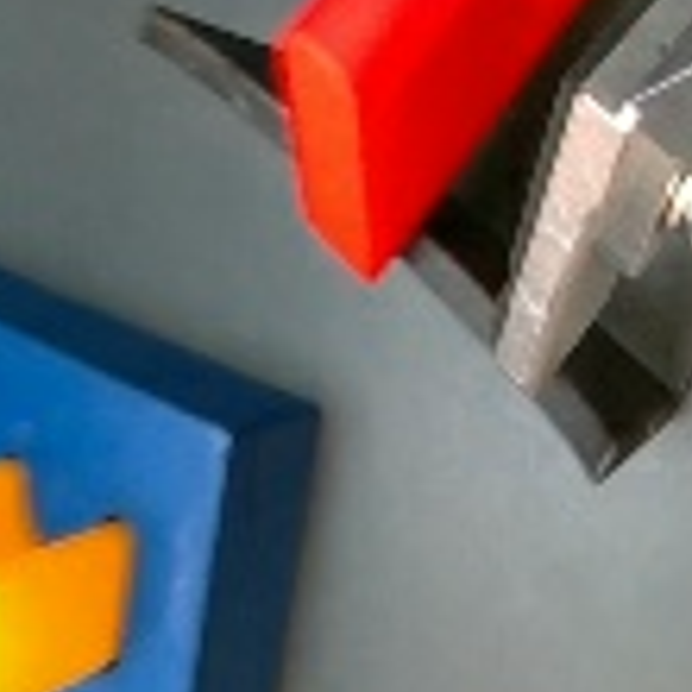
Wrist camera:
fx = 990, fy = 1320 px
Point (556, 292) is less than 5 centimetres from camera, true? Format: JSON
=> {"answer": false}
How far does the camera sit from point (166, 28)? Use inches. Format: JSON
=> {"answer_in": 8.4}
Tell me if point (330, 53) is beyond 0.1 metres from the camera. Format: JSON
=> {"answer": true}
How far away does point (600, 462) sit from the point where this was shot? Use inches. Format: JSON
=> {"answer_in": 6.9}
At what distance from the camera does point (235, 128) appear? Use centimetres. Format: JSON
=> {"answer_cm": 29.1}
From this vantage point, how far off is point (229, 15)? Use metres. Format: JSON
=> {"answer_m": 0.290}
